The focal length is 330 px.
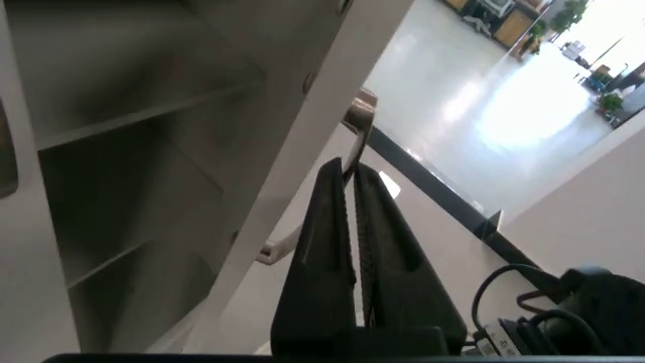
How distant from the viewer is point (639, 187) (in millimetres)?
1225

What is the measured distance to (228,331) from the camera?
84.9 centimetres
